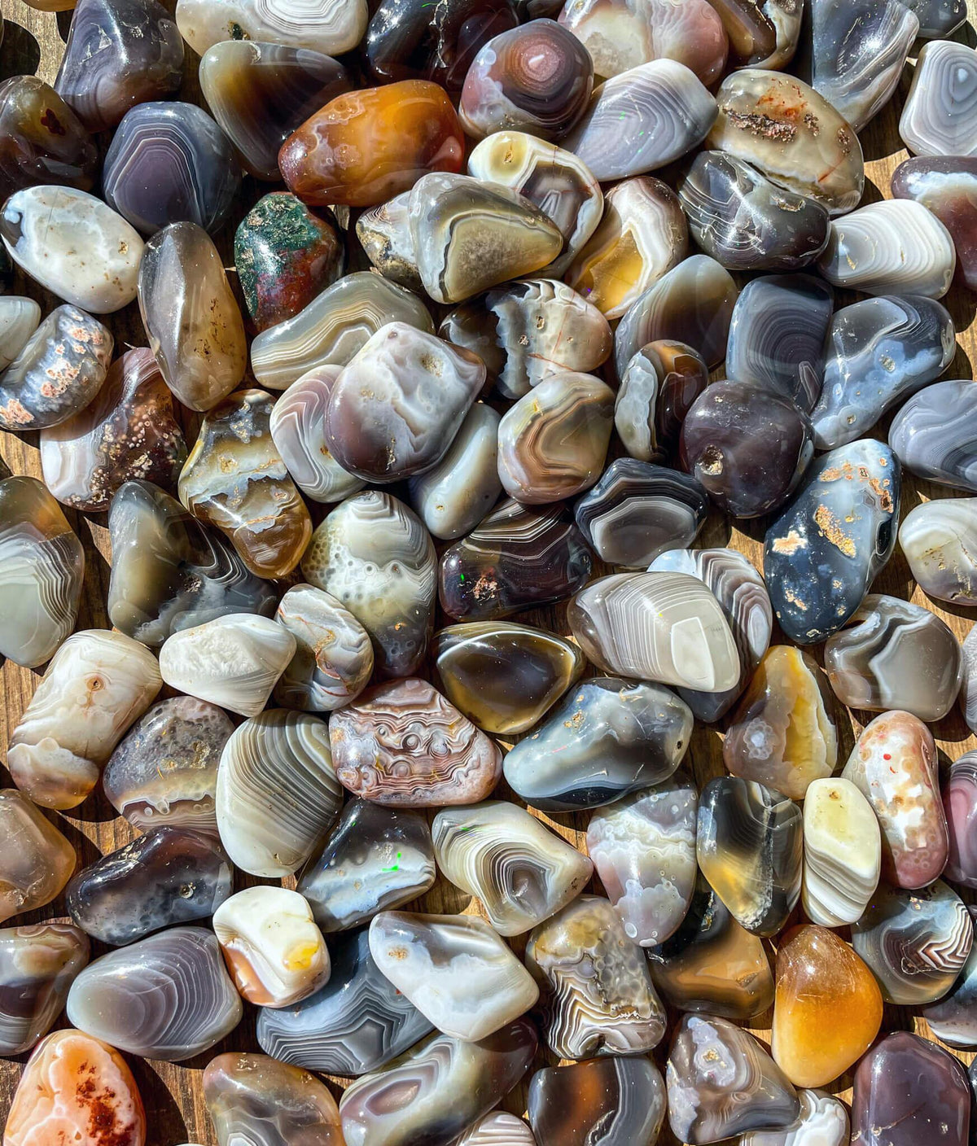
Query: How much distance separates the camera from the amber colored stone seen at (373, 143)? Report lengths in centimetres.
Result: 18.8
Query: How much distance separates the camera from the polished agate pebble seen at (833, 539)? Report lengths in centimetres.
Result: 18.9
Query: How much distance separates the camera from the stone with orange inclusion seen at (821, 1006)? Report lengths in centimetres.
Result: 18.6
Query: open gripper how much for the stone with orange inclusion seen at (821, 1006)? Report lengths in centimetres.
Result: 1.6
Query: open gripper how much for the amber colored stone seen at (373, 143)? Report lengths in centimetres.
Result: 1.6
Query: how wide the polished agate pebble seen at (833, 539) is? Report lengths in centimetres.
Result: 1.7
